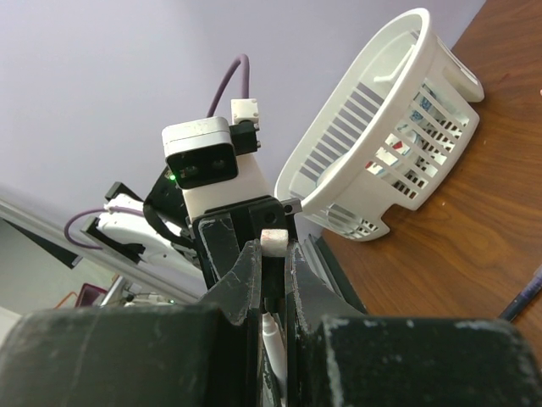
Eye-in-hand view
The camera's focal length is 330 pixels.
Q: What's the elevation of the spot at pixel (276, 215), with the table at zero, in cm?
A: 25.8
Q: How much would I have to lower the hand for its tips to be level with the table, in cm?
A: 26.8
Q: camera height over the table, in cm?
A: 31.1
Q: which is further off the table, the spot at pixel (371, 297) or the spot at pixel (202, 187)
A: spot at pixel (202, 187)
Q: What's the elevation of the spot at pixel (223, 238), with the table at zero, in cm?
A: 28.0
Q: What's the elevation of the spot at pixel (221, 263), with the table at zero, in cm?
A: 27.3
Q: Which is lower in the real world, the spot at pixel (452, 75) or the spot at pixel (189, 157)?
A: spot at pixel (452, 75)
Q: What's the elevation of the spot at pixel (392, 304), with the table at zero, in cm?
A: 0.0
